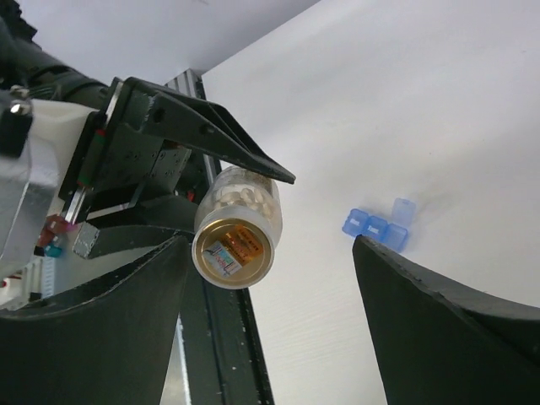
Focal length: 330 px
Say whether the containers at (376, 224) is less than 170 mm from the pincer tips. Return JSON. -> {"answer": false}
